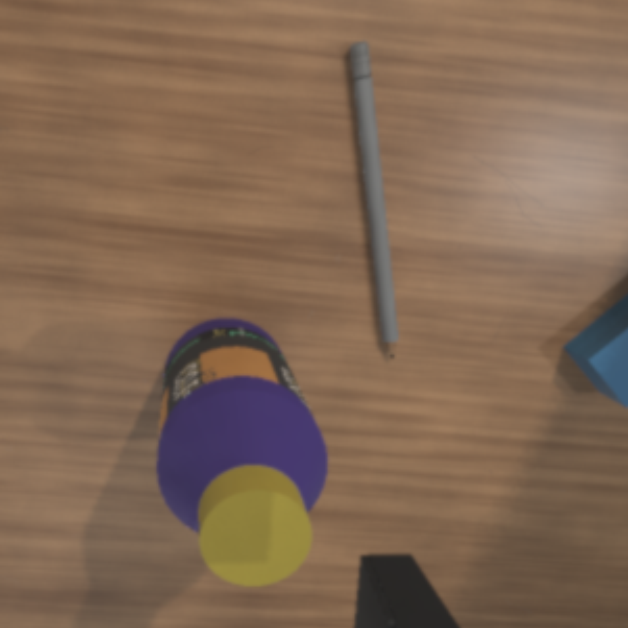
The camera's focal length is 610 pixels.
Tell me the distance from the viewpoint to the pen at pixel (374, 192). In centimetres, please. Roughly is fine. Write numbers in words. Twenty-six centimetres.
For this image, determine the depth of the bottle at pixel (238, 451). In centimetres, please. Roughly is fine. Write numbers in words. Seventeen centimetres.
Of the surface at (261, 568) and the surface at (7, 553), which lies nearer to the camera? The surface at (261, 568).
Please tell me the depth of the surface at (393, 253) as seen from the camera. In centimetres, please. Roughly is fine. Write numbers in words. Twenty-seven centimetres.
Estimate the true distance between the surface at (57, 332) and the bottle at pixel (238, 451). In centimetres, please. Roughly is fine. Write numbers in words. Twelve centimetres.
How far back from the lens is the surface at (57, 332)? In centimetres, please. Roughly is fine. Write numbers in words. Twenty-five centimetres.
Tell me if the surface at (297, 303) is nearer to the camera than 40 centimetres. Yep.
